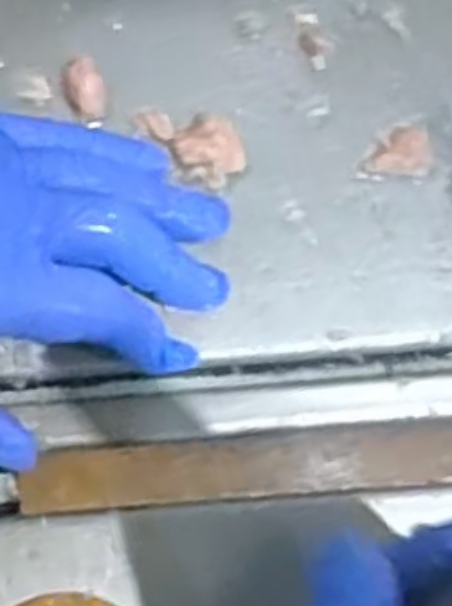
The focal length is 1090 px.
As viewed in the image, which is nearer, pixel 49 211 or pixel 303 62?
pixel 49 211

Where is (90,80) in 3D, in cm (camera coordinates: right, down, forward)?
(-4.9, -8.1, 39.5)

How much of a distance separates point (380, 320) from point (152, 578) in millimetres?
123

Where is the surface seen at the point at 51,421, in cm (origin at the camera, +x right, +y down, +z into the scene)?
(-6.3, 4.3, 39.1)

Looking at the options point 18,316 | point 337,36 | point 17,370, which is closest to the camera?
point 18,316

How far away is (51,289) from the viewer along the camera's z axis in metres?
0.341

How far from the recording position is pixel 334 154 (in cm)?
40.9

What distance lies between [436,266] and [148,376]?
0.366 feet

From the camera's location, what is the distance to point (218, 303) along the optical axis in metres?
0.391

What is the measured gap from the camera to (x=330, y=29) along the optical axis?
0.418 metres

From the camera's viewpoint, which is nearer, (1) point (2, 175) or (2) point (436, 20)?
(1) point (2, 175)

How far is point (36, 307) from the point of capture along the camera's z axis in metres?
0.339

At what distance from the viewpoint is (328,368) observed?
404 millimetres

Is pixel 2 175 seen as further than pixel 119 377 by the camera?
No

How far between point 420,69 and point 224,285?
0.373 feet

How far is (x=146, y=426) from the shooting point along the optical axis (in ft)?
1.299

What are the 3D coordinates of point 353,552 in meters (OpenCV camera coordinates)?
(0.032, 0.063, 0.281)

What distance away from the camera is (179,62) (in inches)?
16.10

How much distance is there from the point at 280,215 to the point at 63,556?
0.478 ft

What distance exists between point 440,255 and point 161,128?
111 millimetres

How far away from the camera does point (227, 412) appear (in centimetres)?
40.0

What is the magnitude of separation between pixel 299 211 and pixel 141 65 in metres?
0.080

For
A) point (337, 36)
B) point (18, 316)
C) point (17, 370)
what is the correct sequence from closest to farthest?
1. point (18, 316)
2. point (17, 370)
3. point (337, 36)
